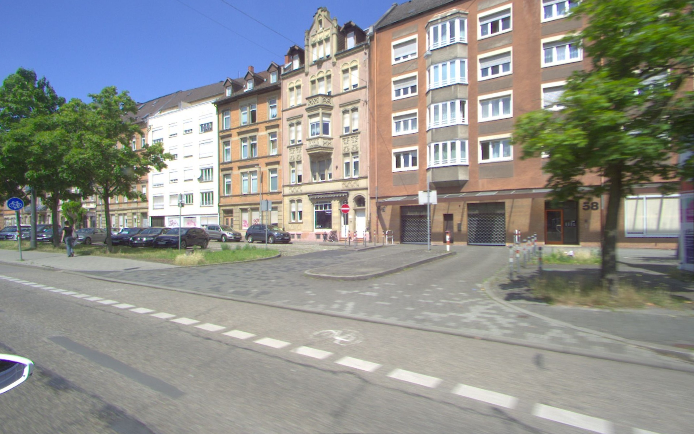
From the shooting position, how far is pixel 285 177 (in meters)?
34.7

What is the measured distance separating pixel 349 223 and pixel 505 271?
1895 centimetres

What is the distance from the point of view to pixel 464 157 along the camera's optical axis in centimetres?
2476

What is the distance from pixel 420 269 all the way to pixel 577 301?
6.51 metres

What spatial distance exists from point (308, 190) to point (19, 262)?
2067cm

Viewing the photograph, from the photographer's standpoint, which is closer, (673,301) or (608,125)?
(608,125)

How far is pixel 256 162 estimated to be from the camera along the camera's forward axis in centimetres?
3674

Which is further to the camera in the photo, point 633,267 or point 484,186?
point 484,186

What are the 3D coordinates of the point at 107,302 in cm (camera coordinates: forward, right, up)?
(759, -514, -163)

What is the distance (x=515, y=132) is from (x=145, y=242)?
24.2 metres

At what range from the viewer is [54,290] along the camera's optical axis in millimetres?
9171

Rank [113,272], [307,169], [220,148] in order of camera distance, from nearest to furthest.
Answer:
1. [113,272]
2. [307,169]
3. [220,148]

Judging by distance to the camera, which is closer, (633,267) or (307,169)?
(633,267)

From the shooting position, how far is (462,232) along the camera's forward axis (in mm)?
24766

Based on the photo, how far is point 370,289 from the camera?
9150 mm

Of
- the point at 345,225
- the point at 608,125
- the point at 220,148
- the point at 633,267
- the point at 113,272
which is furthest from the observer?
the point at 220,148

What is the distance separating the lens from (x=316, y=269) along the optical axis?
12035 millimetres

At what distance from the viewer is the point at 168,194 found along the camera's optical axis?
4469cm

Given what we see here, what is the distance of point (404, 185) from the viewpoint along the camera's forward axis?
2707cm

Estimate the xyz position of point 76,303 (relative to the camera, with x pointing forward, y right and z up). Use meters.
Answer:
(7.53, -5.74, -1.63)

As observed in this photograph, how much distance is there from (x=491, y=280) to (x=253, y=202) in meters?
30.3

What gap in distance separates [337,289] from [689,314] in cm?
683

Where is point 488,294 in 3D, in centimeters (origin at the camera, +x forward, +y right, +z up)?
(824, 328, -158)
